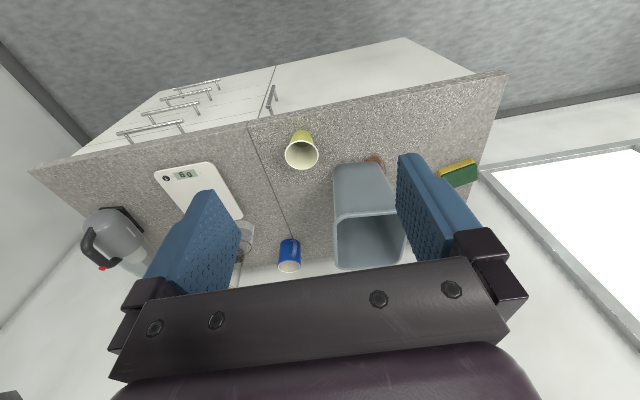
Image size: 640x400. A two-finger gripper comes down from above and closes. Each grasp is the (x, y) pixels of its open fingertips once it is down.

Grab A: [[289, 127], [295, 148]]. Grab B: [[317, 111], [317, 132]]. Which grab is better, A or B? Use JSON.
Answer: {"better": "A", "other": "misses"}

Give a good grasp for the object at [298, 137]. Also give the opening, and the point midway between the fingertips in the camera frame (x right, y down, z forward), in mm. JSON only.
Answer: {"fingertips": [[299, 126], [303, 146]], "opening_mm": 49, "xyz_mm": [-42, -143, 530]}

